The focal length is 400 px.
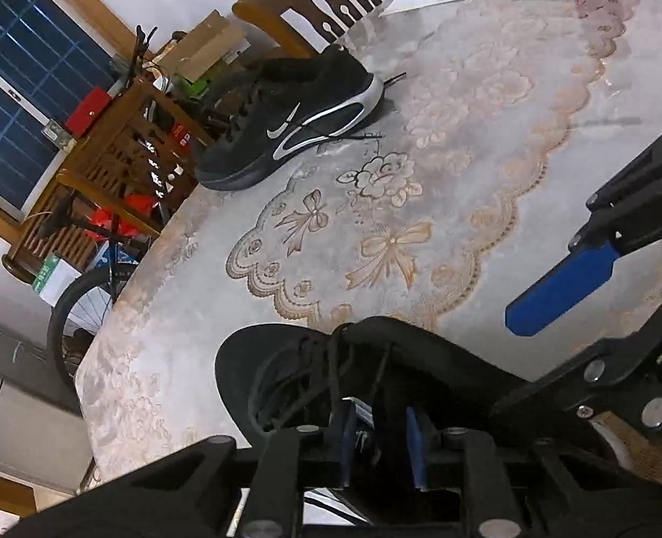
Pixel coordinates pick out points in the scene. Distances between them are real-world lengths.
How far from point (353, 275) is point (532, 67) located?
328mm

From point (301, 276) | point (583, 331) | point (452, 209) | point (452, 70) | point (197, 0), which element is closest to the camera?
point (583, 331)

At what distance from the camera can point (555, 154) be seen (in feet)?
1.020

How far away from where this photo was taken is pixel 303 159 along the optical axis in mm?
526

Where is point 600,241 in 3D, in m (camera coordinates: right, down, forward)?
(0.098, -0.013, 0.126)

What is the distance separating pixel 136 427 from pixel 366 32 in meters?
0.774

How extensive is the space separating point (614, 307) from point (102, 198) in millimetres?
1181

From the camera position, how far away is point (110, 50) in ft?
6.165

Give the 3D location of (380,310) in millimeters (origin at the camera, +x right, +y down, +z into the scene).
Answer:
(40, 34, 325)

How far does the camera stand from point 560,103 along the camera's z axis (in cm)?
34.0

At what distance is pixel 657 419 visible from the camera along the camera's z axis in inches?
2.67

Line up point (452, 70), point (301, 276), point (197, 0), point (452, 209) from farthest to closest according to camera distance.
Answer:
1. point (197, 0)
2. point (452, 70)
3. point (301, 276)
4. point (452, 209)

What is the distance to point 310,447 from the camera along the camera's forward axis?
0.328 feet

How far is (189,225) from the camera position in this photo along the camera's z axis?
2.028 ft

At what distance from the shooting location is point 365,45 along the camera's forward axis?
2.173 feet

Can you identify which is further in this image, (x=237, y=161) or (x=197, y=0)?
(x=197, y=0)

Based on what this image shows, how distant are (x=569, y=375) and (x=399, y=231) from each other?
0.869 feet

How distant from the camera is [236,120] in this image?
50.4cm

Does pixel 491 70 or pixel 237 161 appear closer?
pixel 491 70

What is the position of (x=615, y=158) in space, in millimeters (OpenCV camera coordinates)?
(237, -103, 274)

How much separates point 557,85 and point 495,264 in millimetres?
243

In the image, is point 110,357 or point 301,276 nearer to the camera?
point 301,276

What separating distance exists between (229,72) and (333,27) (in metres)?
1.061
